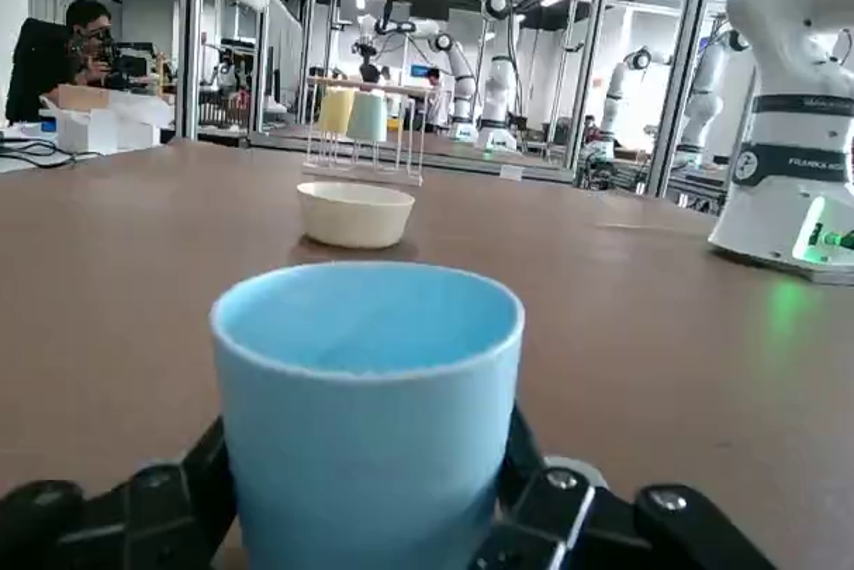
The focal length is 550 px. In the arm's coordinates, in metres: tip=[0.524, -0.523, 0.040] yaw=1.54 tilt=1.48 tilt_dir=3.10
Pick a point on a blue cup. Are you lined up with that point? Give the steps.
Blue cup: pixel (363, 445)
Going straight down, the gripper lands at: (377, 417)
Offset right in the image ≈ -0.001 m
Offset up in the image ≈ -0.054 m
Image right, in the arm's axes = (cos(yaw), sin(yaw)) = (cos(1.54), sin(1.54)) = (0.031, 1.000)
Image up, in the arm's axes = (-sin(yaw), cos(yaw)) = (-1.000, 0.031)
Move = offset right × image right + offset up × image up = -0.001 × (0.031, 1.000) + (-0.054) × (-1.000, 0.031) = (0.054, -0.003) m
Goal = tip + move = (0.524, -0.523) + (0.054, -0.003) = (0.578, -0.526) m
Distance to move = √(0.054² + (-0.003)²) = 0.054 m
Lined up (within 0.02 m)? 0.054 ≥ 0.02, so no
